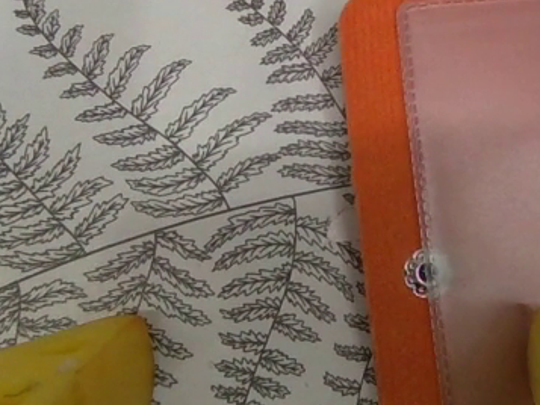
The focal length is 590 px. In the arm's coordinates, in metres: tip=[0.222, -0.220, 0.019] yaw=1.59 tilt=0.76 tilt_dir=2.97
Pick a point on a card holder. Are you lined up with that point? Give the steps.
Card holder: pixel (372, 215)
Spot straight below the gripper: (333, 337)
Gap right in the image ≈ 0.006 m
Gap up in the image ≈ 0.020 m
Image right, in the arm's axes = (cos(yaw), sin(yaw)) = (cos(1.59), sin(1.59)) = (-0.019, 1.000)
Image up, in the arm's axes = (-sin(yaw), cos(yaw)) = (-1.000, -0.019)
Move = gap right × image right + gap up × image up = 0.006 × (-0.019, 1.000) + 0.020 × (-1.000, -0.019) = (-0.020, 0.006) m
New position = tip + move = (0.222, -0.220) + (-0.020, 0.006) = (0.202, -0.214) m
Length of the move = √((-0.020)² + 0.006²) = 0.021 m
Lined up (within 0.02 m)? 0.021 ≥ 0.02, so no
